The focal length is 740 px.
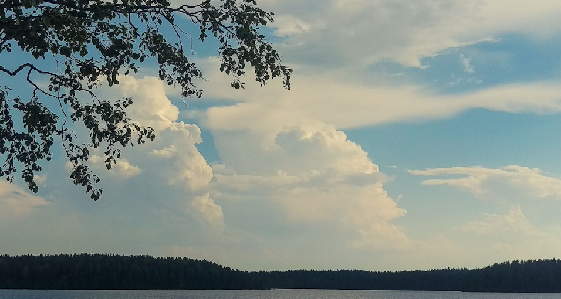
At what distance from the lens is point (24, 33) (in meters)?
11.3

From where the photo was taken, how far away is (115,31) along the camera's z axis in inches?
495

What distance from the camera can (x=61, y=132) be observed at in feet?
44.2

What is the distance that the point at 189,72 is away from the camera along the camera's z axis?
14013mm

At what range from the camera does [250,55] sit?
1329cm

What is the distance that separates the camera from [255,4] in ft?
43.5

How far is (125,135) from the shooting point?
543 inches

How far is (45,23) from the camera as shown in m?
11.5

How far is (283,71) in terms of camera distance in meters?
13.9
